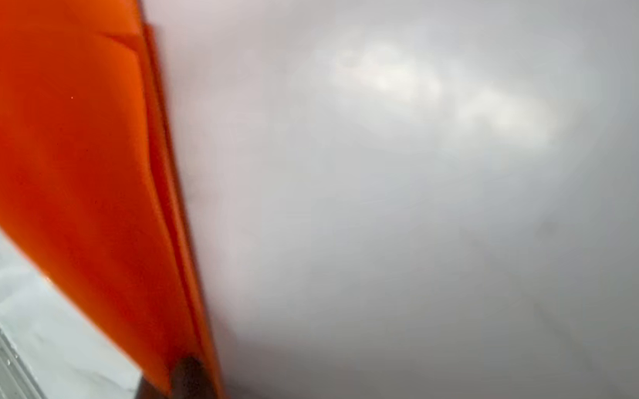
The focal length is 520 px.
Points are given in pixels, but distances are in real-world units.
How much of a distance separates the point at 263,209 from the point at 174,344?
0.111ft

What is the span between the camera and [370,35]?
0.045m

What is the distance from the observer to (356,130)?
2.01 inches

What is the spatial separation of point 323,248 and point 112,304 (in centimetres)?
3.9

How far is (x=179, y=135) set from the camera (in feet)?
0.227

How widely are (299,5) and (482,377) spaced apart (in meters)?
0.036

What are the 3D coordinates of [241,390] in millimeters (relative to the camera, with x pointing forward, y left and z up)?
(90, 13, -28)

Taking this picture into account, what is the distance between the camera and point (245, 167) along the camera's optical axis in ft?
0.210

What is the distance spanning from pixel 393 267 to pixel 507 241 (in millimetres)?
12

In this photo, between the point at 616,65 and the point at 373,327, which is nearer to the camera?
the point at 616,65

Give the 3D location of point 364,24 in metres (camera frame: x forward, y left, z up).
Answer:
(0.045, -0.004, 0.014)

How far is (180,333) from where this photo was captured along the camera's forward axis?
0.086 m

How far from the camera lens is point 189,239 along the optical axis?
0.080 metres

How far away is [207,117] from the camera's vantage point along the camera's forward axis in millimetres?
64

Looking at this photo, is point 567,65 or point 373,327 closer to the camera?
point 567,65

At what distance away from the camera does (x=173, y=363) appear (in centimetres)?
8.8

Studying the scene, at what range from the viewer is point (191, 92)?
6.3 cm

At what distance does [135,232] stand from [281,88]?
0.120ft

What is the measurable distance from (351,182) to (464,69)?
0.054ft

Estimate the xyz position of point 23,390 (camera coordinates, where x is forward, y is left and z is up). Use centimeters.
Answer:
(25.8, 15.2, -9.4)
